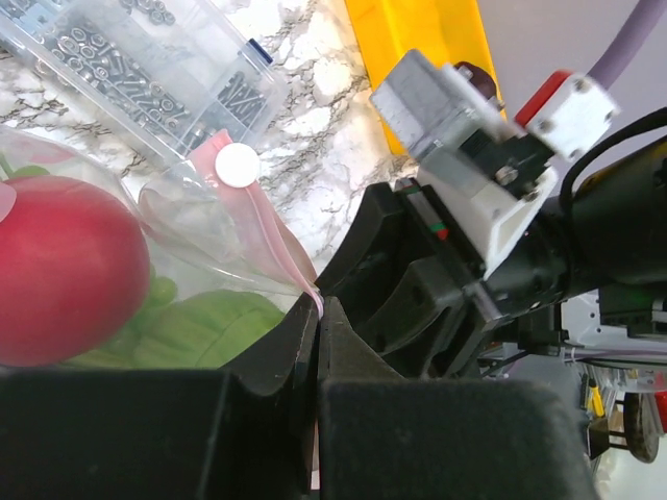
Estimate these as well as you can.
what is distance of point (613, 336) to the camera
Options: 977 mm | 477 mm | 233 mm
477 mm
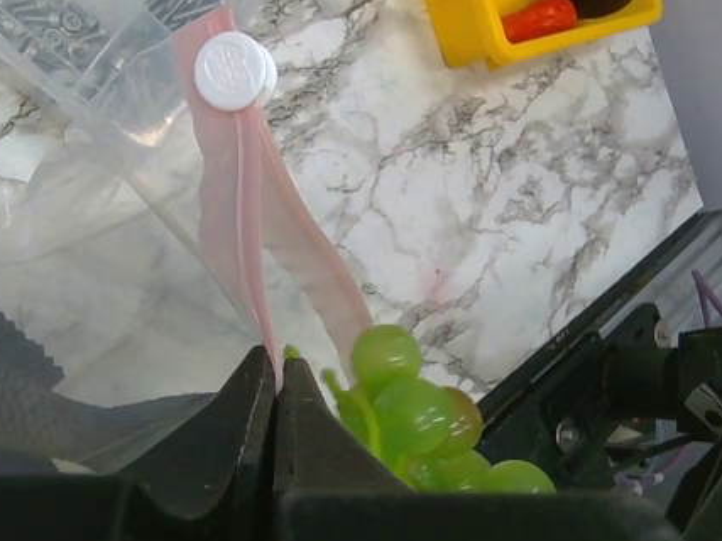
what is distance of point (203, 125) to the camera
Options: 83 mm | 143 mm
143 mm
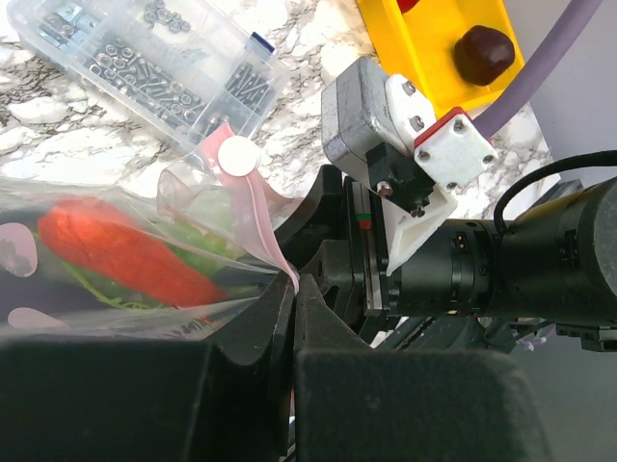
what is distance of point (51, 89) to the camera
Options: 318 mm | 205 mm | 133 mm
318 mm
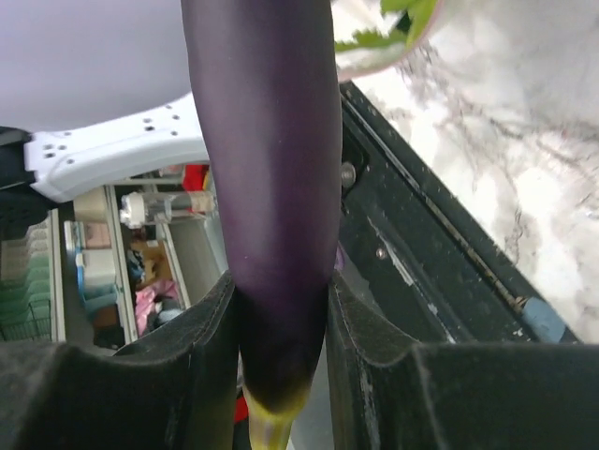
what is distance of point (510, 284) to the camera
Options: 286 mm | 204 mm
286 mm
